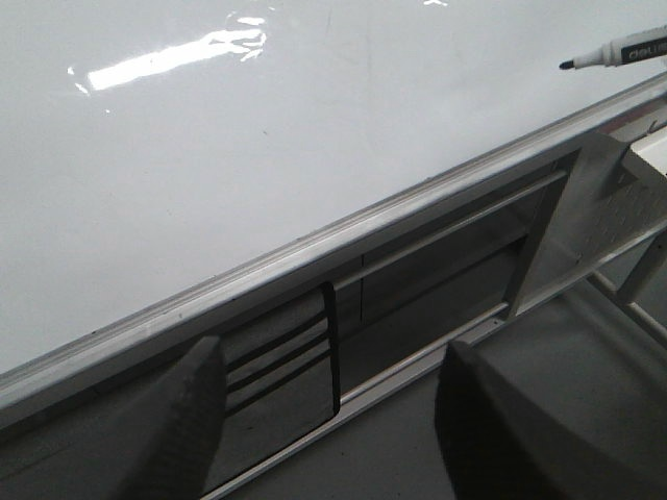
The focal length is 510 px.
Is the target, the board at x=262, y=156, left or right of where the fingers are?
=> The board at x=262, y=156? left.
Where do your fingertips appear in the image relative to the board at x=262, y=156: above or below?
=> The fingertips appear below the board at x=262, y=156 in the image.
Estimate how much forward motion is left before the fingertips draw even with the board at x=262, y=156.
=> 22.5 centimetres in the pointing direction.
